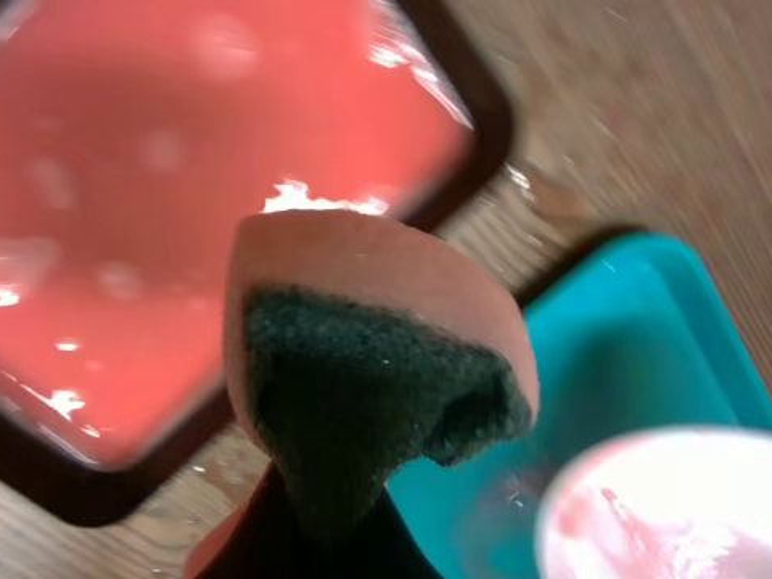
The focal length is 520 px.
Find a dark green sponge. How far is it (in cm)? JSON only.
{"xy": [378, 393], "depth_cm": 7.5}
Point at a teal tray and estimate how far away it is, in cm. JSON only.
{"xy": [647, 367], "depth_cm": 32.1}
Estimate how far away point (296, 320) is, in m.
0.074
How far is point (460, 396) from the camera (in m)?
0.080
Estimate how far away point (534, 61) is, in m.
0.253
